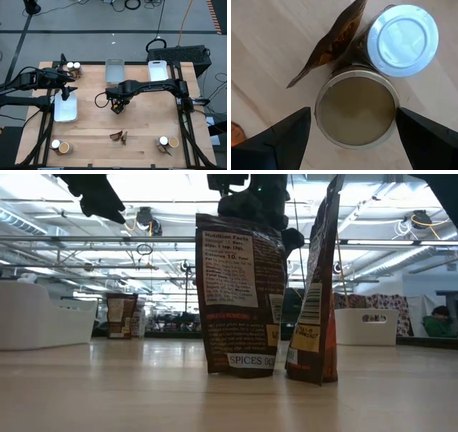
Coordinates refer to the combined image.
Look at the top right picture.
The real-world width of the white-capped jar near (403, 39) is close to 4.4 centimetres.
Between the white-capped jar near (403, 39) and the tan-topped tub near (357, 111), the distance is 5.4 centimetres.
